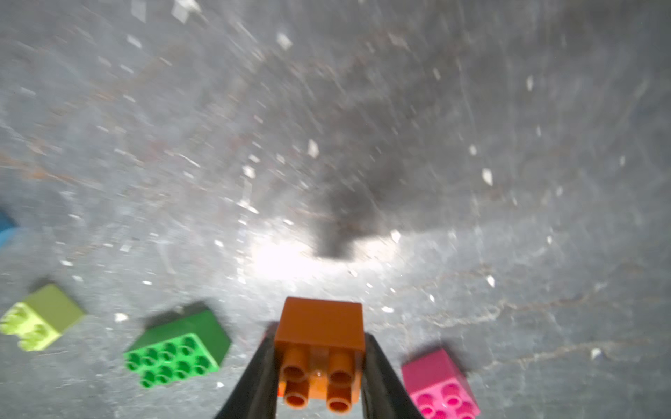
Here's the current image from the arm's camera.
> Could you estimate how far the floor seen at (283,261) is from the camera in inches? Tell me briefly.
5.6 inches.
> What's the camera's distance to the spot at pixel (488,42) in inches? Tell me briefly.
I'd say 3.8 inches.
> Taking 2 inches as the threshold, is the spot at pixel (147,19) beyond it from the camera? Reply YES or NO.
YES.
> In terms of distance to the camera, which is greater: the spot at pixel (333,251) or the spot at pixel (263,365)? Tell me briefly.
That would be the spot at pixel (333,251).
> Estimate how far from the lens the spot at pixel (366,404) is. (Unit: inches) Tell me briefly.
Maybe 3.1 inches.
